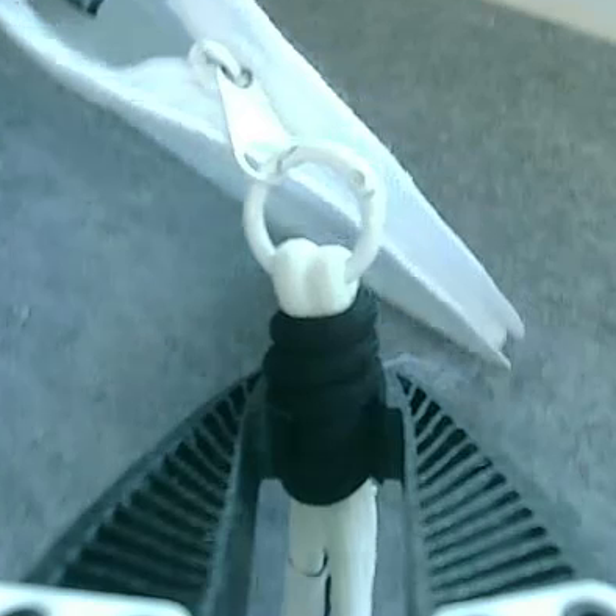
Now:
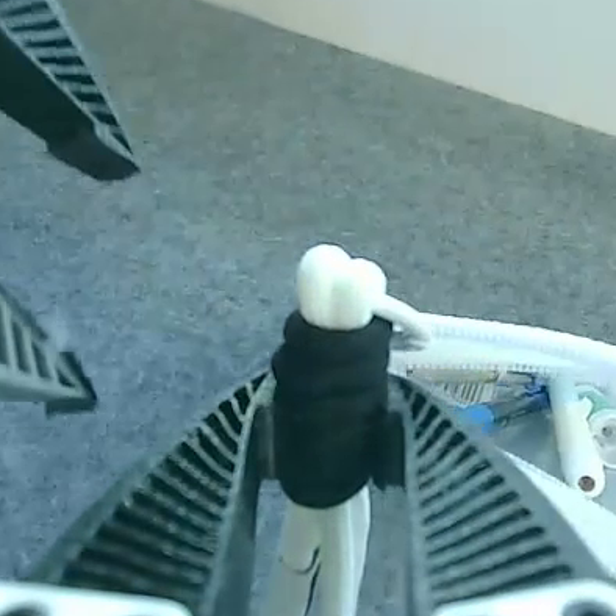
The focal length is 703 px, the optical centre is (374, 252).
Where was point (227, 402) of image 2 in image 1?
on the gripper
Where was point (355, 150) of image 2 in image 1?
[566, 156]
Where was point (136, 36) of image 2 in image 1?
[316, 4]
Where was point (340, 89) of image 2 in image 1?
[549, 74]
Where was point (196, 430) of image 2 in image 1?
on the gripper
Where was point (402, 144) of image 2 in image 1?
out of view
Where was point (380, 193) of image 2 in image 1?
[598, 216]
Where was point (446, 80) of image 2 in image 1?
out of view
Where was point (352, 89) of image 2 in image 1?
[565, 75]
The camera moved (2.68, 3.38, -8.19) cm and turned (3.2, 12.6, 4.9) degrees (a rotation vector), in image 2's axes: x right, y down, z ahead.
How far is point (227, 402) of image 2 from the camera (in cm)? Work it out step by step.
Same point in image 1: it moves with the camera, so can't triangulate
Depth ≈ 11.2 cm
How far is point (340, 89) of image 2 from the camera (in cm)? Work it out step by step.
Same point in image 1: (549, 74)
Lens distortion: small
With the camera's turn undone = (549, 74) rotated by (-3.2, -12.6, -4.9) degrees = (376, 112)
Disparity in x = 376 − 340 = 36 px
Pixels from centre = 376 − 374 = 2 px
Depth = (focal length × move right − pixels from centre × move ahead) / disparity = (703 × 2.68 − 2 × (-8.19)) / 36 = (1884.04 − (-16.38)) / 36 = 1900.42 / 36 = 52.8 cm
